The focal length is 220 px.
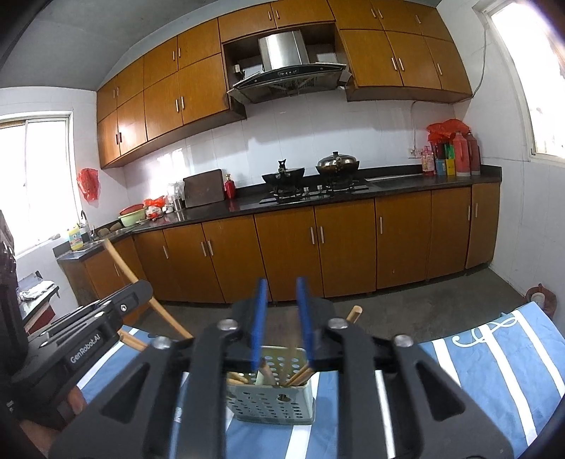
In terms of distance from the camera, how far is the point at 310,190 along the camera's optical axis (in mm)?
1465

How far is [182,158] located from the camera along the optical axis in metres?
1.90

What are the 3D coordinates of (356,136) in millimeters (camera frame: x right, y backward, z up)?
(625, -1631, 785)

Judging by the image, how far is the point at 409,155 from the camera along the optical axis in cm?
159.1

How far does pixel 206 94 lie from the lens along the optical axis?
133.2 centimetres

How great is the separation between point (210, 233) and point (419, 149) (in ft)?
6.15

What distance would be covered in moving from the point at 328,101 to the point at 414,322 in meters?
1.78

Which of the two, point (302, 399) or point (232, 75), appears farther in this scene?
point (232, 75)

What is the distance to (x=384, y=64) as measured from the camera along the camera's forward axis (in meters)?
1.09

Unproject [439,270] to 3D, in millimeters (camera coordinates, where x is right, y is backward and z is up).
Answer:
(1174, -1290, -301)

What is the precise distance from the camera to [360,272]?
1381 mm

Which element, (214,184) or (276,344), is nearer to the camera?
(276,344)

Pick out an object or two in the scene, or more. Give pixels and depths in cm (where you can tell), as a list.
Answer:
- wooden utensil (124, 265)
- grey floor (424, 304): 118.8 cm

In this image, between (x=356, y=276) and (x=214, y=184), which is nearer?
(x=356, y=276)

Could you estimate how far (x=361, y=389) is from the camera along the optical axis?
0.163ft

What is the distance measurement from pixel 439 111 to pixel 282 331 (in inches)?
90.29

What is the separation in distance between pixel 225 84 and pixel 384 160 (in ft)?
4.66

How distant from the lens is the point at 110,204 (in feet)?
5.99
